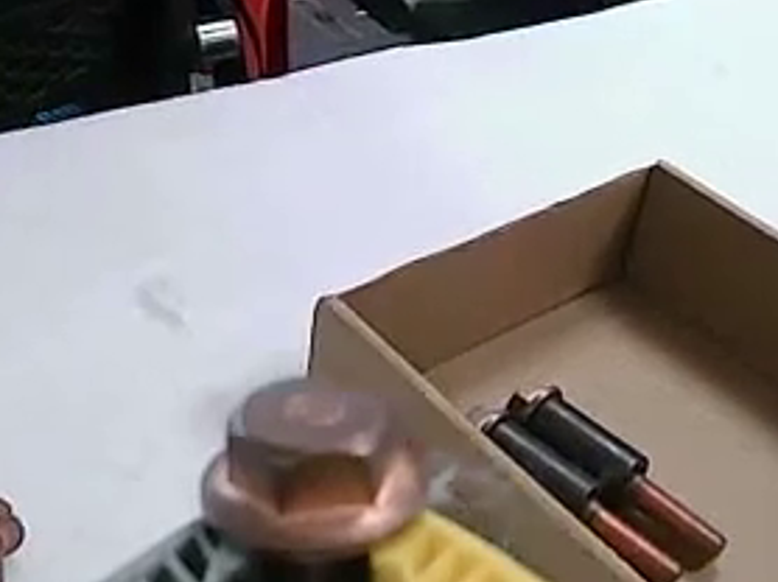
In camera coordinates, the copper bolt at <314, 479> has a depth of 115 mm.
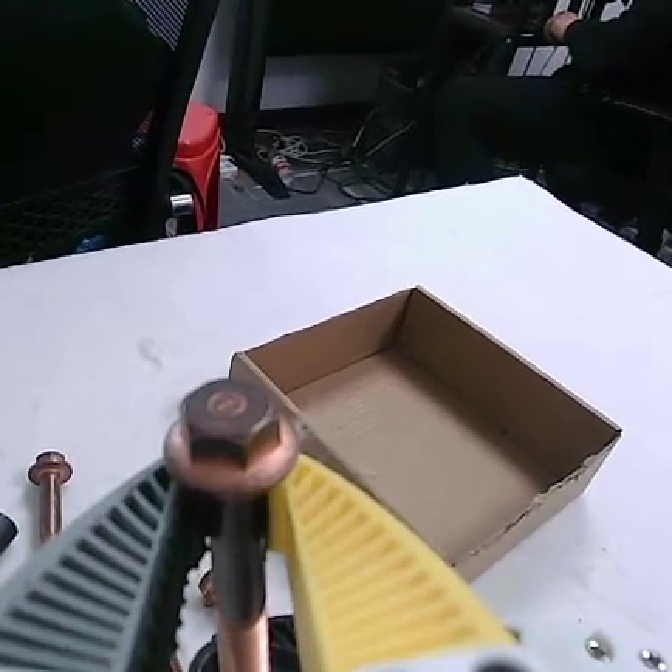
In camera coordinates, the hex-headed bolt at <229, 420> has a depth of 112 mm.
